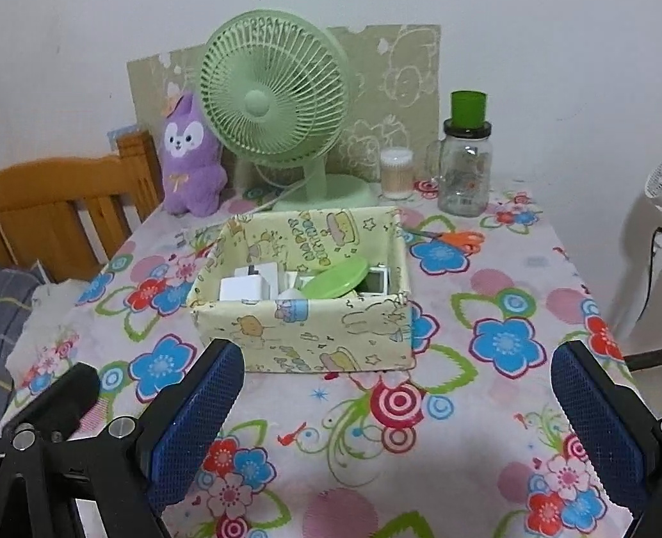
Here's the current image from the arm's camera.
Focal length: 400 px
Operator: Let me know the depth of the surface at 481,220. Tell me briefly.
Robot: It's 56.3 centimeters away.
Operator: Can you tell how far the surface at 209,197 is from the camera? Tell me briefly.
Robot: Estimated at 66.6 centimeters.
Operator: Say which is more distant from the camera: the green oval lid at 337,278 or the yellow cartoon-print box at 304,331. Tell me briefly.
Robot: The green oval lid sits farther back.
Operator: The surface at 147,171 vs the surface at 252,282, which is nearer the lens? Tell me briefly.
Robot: The closer one is the surface at 252,282.
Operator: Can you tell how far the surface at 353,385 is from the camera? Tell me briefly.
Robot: It's about 36.3 centimeters away.
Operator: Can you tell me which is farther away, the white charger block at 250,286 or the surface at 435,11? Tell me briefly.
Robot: The surface at 435,11 is deeper.
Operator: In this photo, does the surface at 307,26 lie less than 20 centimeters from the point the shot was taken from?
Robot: nope
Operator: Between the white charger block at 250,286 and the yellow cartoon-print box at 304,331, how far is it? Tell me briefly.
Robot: Estimated: 7.9 centimeters.
